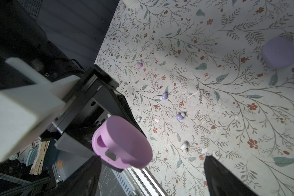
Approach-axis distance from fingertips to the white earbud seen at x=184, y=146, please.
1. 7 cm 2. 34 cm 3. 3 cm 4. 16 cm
4
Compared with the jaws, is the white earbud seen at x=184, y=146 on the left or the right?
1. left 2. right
2
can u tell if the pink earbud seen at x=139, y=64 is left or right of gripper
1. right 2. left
2
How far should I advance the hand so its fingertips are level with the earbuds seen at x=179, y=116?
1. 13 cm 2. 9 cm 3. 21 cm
3
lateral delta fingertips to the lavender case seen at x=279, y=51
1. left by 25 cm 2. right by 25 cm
2
